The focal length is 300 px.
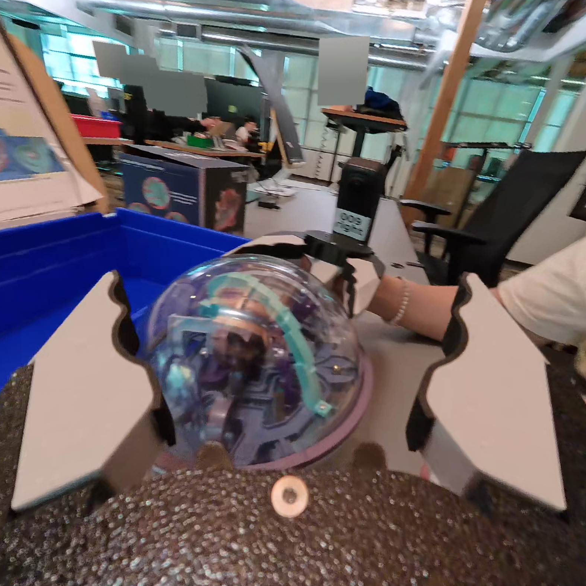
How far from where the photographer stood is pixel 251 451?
0.148 meters

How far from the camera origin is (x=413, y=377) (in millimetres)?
356

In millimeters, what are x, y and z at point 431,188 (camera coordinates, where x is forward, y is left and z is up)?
(4898, -2251, 1707)

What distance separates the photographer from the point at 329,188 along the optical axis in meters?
1.843

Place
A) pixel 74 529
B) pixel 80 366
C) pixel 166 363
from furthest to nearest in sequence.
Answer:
1. pixel 166 363
2. pixel 80 366
3. pixel 74 529

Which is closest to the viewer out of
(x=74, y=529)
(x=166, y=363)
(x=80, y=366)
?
(x=74, y=529)

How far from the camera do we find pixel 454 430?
6.4cm

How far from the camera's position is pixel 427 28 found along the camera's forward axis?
15.262ft

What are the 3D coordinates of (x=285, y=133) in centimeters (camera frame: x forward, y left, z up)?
(125.4, 3.2, 67.1)

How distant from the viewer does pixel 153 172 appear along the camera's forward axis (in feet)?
1.676

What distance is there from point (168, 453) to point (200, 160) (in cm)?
51.2

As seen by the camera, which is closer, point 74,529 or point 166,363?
point 74,529

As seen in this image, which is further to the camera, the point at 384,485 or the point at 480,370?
the point at 480,370

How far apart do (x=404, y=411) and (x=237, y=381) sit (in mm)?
219

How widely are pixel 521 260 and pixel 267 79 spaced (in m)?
3.736

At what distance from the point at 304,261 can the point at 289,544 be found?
11.00 inches

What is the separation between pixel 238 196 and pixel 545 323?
0.540 m

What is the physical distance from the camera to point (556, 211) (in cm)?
332.1

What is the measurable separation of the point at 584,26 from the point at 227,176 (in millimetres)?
5088

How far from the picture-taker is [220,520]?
0.156 feet

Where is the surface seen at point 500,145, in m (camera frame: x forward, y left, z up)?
(1.526, -1.051, 0.753)

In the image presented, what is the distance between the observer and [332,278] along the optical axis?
302 mm

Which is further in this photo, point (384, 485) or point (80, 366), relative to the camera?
point (80, 366)
